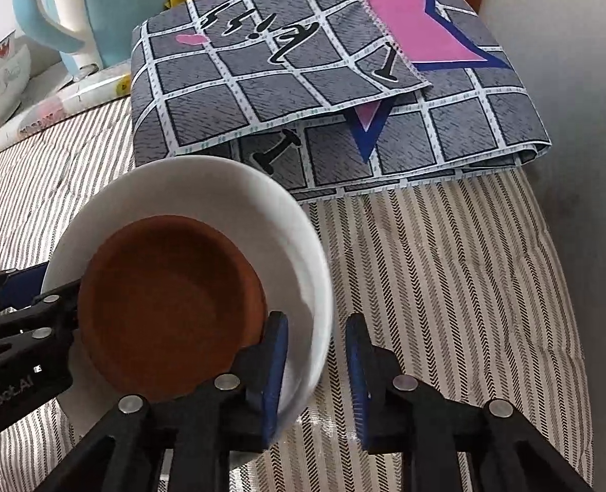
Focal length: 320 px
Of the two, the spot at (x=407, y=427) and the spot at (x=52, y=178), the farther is the spot at (x=52, y=178).
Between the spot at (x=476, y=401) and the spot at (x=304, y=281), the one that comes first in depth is the spot at (x=304, y=281).
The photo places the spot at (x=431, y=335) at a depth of 0.145 m.
